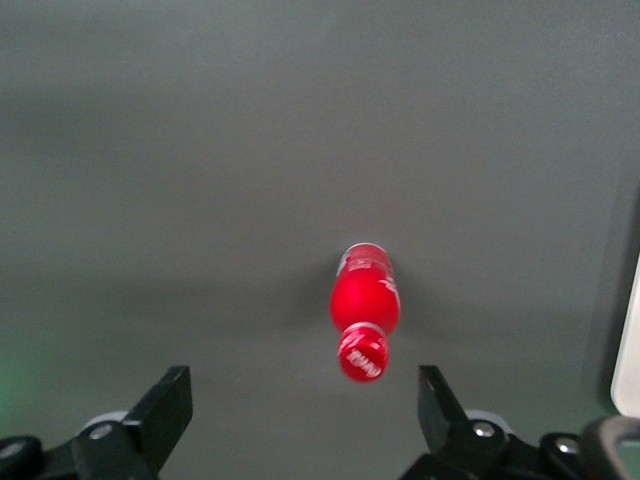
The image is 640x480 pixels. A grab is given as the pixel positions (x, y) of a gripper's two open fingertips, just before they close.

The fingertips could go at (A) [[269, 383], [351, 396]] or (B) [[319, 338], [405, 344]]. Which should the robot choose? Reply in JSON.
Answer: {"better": "B", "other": "misses"}

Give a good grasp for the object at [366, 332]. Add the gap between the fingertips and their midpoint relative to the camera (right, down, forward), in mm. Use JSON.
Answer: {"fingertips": [[323, 336], [402, 336]], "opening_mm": 49, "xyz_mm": [23, 59, 237]}

